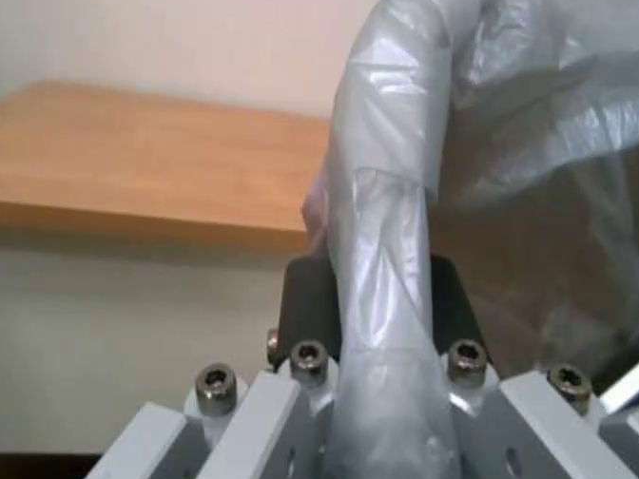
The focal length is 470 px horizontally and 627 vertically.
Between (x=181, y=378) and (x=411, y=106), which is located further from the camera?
(x=181, y=378)

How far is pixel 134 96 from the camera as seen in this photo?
0.585 meters

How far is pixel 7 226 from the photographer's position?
30.1cm

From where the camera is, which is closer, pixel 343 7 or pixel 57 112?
pixel 57 112

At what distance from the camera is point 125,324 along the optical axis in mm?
334

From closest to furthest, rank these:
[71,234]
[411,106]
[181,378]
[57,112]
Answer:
[411,106]
[71,234]
[181,378]
[57,112]

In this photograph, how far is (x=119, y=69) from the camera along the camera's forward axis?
593 millimetres

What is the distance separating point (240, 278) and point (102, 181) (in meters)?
0.116

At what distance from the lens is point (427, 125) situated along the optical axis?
0.114 meters

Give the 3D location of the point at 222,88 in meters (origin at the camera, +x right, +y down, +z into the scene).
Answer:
(-0.128, -0.150, 0.618)

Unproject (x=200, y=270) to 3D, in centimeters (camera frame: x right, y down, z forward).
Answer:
(-8.4, 1.6, 32.9)

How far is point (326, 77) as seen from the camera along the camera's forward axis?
63.2cm

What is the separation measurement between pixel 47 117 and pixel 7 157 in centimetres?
11.5

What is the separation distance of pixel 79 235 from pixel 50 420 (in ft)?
0.394

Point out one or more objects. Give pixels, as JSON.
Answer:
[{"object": "garbage bag", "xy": [547, 134]}]

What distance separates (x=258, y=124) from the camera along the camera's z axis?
561mm

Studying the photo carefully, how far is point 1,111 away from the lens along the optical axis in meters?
0.454

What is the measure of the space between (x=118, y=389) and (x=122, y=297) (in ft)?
0.193
